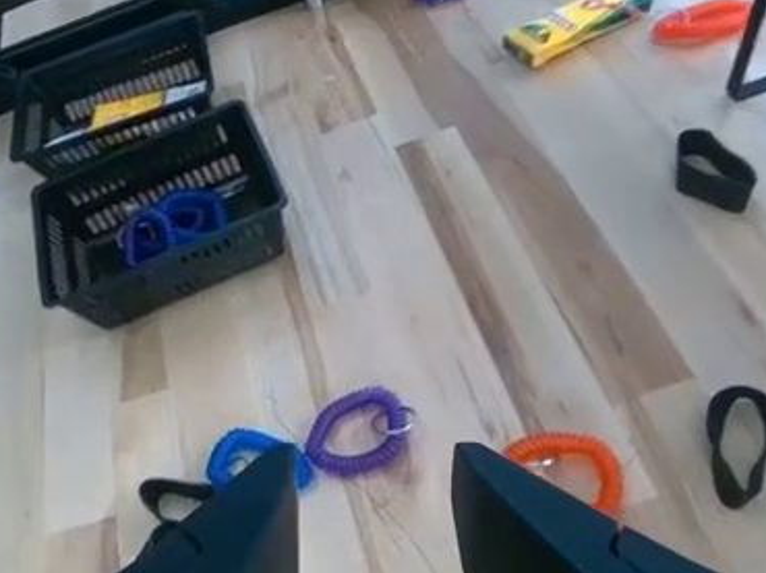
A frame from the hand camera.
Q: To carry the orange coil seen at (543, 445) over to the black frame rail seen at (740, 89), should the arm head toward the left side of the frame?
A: no
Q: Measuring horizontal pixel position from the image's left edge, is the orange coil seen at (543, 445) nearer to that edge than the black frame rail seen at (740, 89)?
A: yes
